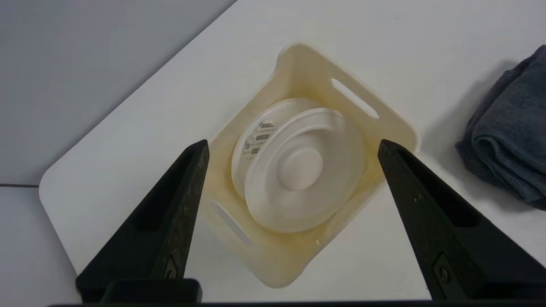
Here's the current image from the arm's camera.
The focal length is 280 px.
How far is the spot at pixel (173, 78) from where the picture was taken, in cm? Roughly 33.4 centimetres.
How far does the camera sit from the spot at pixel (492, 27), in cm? Roughly 26.3 centimetres.
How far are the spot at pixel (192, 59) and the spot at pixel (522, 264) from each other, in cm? Roughly 34.1 centimetres.
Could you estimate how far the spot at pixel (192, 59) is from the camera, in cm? Roughly 33.3 centimetres.
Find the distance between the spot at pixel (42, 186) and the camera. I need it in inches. Roughly 13.9 inches.
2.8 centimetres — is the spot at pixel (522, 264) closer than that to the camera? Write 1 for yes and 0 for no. 0
